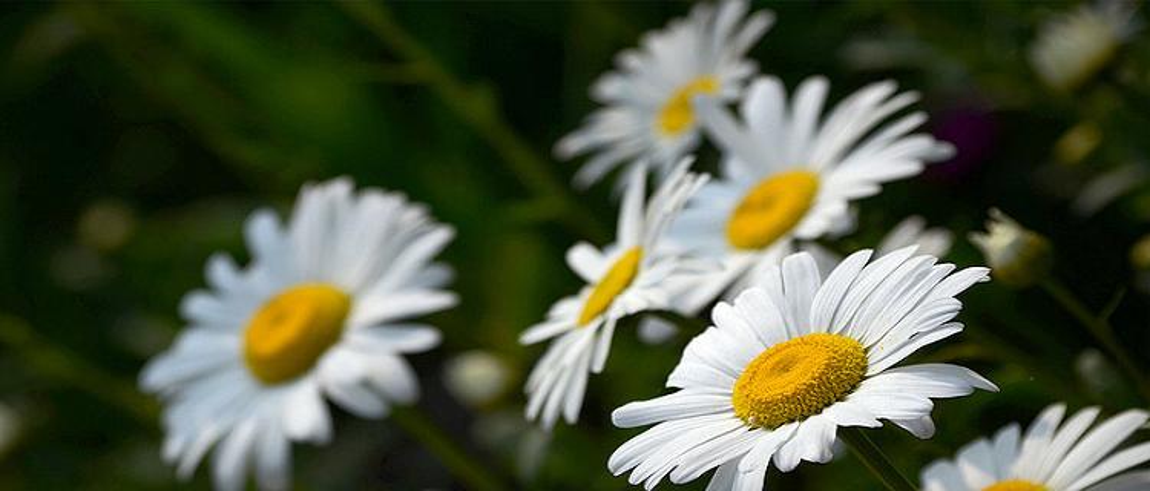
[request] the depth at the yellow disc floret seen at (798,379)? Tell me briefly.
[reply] About 28.7 centimetres.
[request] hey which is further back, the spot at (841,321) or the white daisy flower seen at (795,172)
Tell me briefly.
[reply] The white daisy flower seen at (795,172) is further.
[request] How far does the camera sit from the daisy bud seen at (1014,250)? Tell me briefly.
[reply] 33.2 centimetres from the camera.
